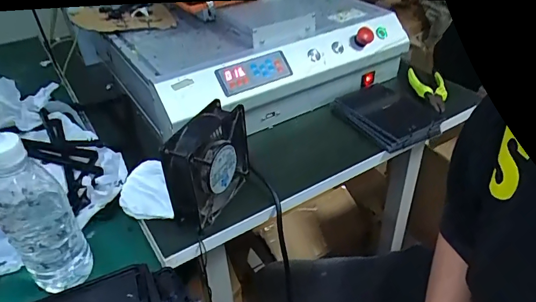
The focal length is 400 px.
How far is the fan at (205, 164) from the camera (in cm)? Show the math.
Edges: (208, 104), (208, 226)
Real size across the view ≈ 14.6 cm
Size in pixels = 226 - 104 = 122 px
Depth = focal length · real size / size in pixels = 400 · 14.6 / 122 = 47.9 cm
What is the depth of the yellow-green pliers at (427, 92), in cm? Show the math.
Edges: (408, 66), (447, 97)
Real size across the view ≈ 8.4 cm
Size in pixels = √((447 - 408)² + (97 - 66)²) = 50 px
Depth = focal length · real size / size in pixels = 400 · 8.4 / 50 = 67.2 cm
